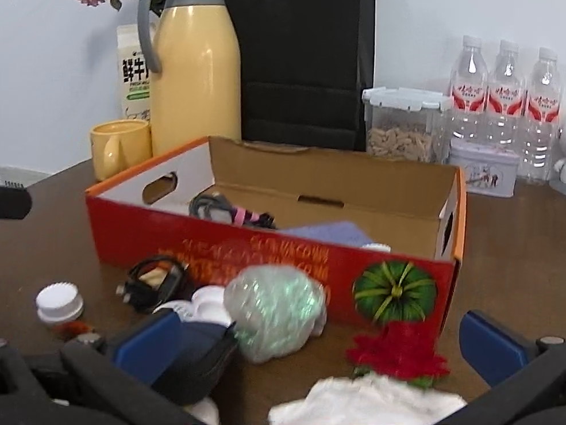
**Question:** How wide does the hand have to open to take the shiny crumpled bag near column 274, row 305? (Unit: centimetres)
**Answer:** Roughly 6.4 cm

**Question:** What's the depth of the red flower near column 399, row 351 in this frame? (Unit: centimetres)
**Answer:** Roughly 25.1 cm

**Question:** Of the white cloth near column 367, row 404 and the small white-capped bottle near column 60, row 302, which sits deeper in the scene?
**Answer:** The small white-capped bottle

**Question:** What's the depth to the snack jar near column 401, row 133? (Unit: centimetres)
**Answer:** Roughly 61.0 cm

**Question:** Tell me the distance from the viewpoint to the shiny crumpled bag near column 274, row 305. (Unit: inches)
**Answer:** Roughly 10.3 in

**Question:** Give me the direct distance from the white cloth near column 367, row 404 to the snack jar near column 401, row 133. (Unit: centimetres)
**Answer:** Roughly 45.3 cm

